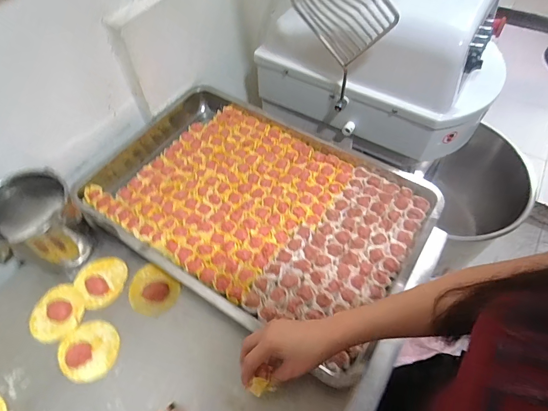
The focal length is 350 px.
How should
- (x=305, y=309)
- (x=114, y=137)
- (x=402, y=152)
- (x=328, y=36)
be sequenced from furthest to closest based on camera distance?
1. (x=402, y=152)
2. (x=114, y=137)
3. (x=328, y=36)
4. (x=305, y=309)

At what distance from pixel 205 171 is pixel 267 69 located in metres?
0.308

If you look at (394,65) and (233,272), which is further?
(394,65)

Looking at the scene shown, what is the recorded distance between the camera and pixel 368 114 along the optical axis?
2.430ft

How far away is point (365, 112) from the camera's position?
2.437 ft

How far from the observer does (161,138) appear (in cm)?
77.9

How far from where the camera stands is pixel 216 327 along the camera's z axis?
549 mm

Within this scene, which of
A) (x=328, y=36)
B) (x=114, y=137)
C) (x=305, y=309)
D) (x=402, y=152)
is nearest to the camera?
(x=305, y=309)

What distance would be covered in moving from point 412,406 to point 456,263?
2.356 feet

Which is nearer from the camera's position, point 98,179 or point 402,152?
point 98,179

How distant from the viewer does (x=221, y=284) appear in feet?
1.772

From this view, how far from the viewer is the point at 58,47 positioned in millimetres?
609

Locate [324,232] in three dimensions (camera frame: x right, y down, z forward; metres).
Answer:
(0.086, 0.045, 0.591)

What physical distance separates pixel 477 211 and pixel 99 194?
101.6 centimetres

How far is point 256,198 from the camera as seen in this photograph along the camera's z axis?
632 mm

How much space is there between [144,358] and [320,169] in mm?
433

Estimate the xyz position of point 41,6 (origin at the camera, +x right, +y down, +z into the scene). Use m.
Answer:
(-0.382, -0.327, 0.572)

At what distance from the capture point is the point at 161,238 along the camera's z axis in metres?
0.591

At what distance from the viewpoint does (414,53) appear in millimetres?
624

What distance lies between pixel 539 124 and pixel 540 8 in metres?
0.818

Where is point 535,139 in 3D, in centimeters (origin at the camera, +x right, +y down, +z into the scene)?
(127.5, -32.4, 170.0)

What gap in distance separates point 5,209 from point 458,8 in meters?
0.987

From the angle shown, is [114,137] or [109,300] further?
[114,137]
